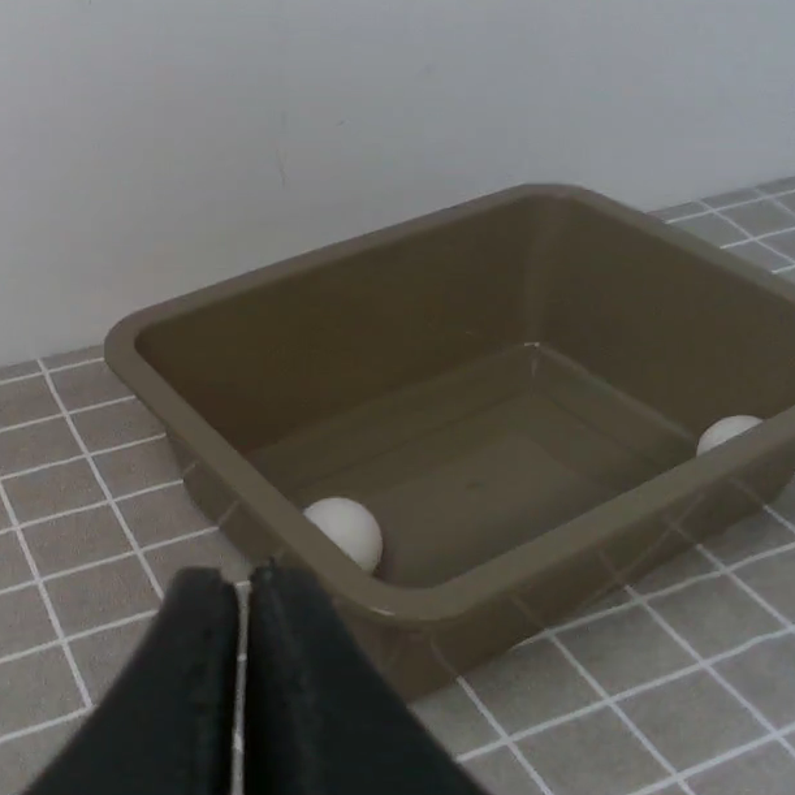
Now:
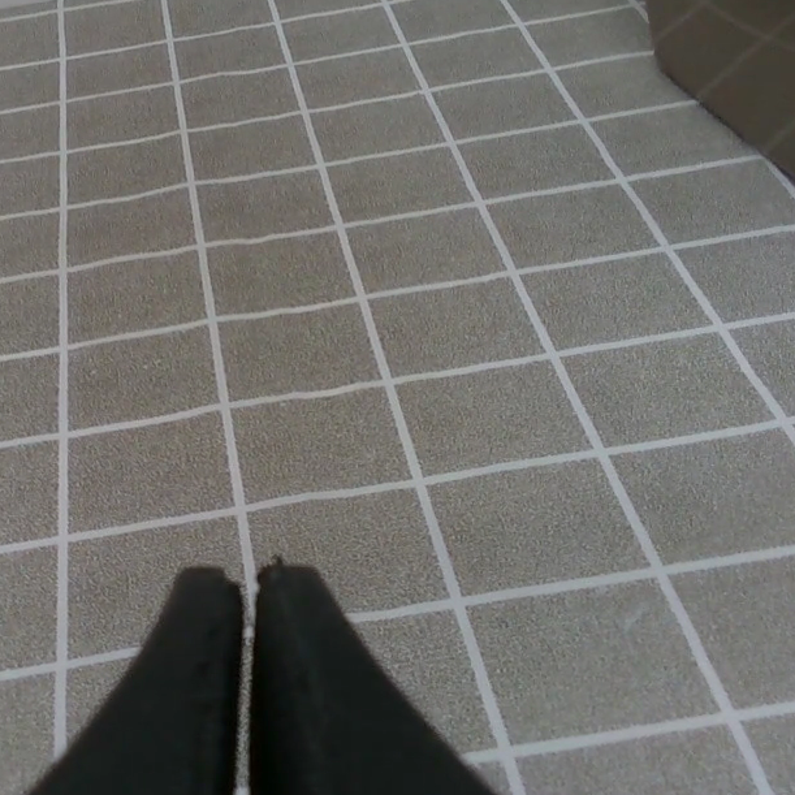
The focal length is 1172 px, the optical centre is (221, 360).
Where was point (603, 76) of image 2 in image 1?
[149, 503]
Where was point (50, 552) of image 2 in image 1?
out of view
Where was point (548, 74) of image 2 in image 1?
[107, 504]
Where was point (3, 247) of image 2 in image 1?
out of view
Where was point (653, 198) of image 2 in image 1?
hidden
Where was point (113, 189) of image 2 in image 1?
out of view
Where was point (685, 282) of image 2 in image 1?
hidden
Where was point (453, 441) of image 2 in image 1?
out of view
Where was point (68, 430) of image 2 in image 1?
out of view
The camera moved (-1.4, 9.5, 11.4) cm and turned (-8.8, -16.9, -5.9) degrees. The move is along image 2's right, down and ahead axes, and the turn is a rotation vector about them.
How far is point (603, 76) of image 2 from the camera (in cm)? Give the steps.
Same point in image 1: (149, 503)
Lens distortion: small
Without the rotation = (149, 503) rotated by (8.8, 16.9, 5.9) degrees = (494, 332)
Shift in y = 332 − 76 = 256 px
Pixels from centre = 332 − 360 = -28 px
Depth = (focal length × move down − pixels from centre × move ahead) ÷ shift = (1172 × 9.5 − (-28) × 11.4) ÷ 256 = (11134 − (-319.2)) ÷ 256 = 11453.2 ÷ 256 = 44.7 cm
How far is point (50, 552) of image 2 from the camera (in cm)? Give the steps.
Same point in image 1: out of view, so can't triangulate
Depth by eye ≈ 30.4 cm
